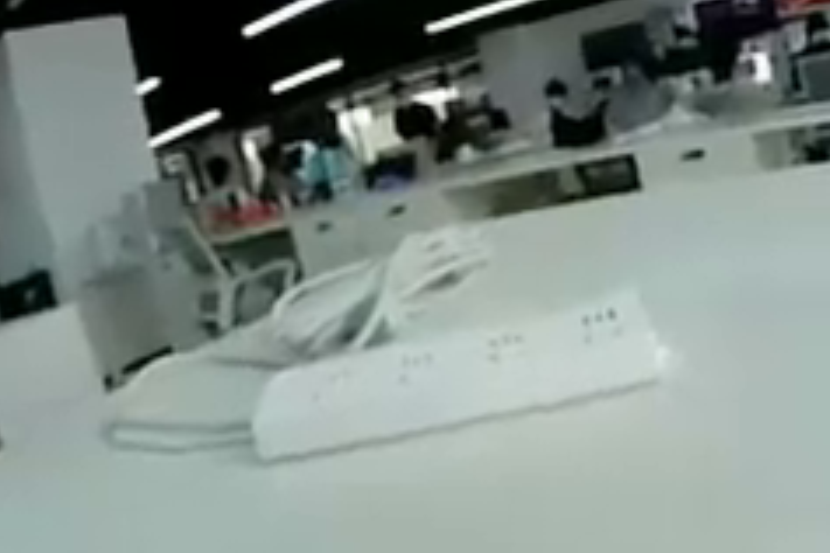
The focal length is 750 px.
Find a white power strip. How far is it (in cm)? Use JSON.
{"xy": [407, 386], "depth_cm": 34.4}
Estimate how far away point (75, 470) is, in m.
0.417
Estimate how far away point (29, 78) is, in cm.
367.7
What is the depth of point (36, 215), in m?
3.759
